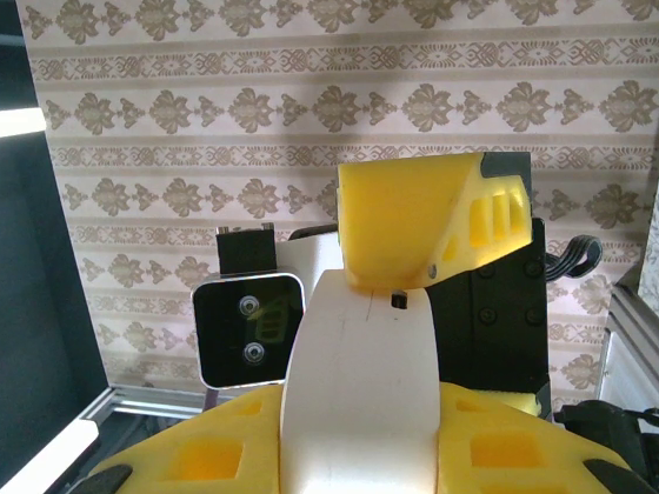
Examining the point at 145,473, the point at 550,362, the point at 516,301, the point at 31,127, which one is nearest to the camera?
the point at 145,473

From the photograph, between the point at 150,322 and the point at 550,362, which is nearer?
the point at 550,362

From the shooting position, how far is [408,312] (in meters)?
0.093

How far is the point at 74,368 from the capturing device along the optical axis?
340.0cm

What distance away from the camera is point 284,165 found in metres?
0.735

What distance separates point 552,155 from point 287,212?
0.414 m

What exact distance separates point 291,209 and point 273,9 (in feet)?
0.986

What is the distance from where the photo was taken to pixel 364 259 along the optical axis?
0.332ft

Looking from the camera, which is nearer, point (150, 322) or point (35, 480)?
point (35, 480)

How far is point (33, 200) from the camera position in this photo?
9.730 feet

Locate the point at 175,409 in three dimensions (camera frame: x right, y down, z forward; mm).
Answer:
(-308, 327, 942)

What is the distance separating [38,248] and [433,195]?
11.533 ft

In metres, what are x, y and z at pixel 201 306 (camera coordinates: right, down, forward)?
(-0.046, 0.021, 0.170)

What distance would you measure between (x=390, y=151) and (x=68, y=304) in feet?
10.419

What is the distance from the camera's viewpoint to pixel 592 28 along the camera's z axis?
57.6cm

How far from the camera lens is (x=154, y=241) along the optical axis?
2.745 feet

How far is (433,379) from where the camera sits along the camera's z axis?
0.258ft

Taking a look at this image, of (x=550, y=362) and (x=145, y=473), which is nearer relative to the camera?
(x=145, y=473)

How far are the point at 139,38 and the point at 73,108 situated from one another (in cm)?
17.4

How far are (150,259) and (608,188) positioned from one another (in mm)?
767

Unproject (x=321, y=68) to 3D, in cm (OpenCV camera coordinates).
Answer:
(-1.1, -26.3, 67.1)

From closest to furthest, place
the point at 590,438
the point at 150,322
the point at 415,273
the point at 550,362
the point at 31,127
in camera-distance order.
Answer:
the point at 415,273 < the point at 590,438 < the point at 550,362 < the point at 150,322 < the point at 31,127

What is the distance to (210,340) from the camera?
0.170 metres
